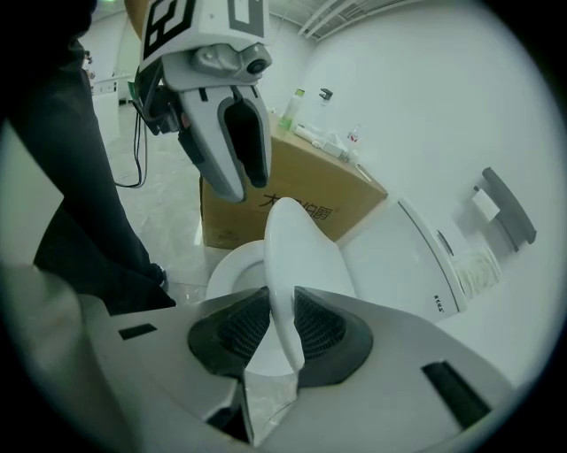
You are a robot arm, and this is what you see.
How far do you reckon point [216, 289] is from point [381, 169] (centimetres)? It's about 91.7 cm.
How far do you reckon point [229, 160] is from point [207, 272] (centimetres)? It's about 68.8 cm.
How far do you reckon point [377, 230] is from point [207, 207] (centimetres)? It's about 62.0 cm.
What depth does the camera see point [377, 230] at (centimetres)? 38.4 cm.
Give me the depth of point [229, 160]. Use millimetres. 94 mm from the camera.
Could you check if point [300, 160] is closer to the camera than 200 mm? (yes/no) No.
